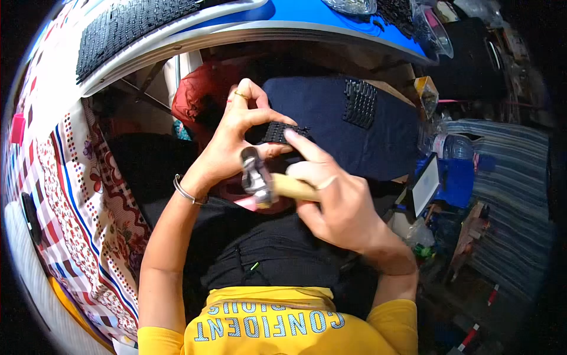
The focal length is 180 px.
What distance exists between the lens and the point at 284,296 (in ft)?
0.869

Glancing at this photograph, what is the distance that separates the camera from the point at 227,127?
7.34 inches

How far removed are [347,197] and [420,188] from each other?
83.4 cm

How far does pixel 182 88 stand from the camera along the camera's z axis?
1.490ft

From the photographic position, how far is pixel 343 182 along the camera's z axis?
0.158 m

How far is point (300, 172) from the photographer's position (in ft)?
0.536

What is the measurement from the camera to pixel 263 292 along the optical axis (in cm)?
26.9

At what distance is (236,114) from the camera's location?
0.619ft

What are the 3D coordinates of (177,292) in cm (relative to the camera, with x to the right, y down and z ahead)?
(-17.6, 19.2, 22.6)

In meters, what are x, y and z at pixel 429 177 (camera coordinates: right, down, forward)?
(0.776, -0.001, 0.730)

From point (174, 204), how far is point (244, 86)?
0.577ft

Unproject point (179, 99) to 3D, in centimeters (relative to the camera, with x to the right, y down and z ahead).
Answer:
(-31.5, -24.3, 46.1)

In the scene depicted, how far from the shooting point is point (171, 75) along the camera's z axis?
57.2 centimetres

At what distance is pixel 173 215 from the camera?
21.3cm
